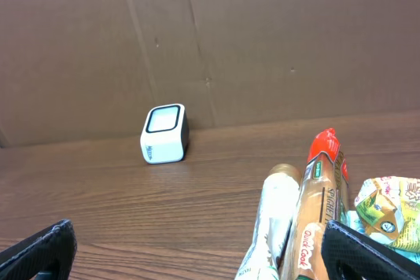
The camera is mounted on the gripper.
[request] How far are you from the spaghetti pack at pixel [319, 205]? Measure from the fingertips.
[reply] The spaghetti pack at pixel [319, 205] lies roughly 7.9 inches from the fingertips.
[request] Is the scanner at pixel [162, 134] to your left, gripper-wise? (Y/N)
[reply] Y
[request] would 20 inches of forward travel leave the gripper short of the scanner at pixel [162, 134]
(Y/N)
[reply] N
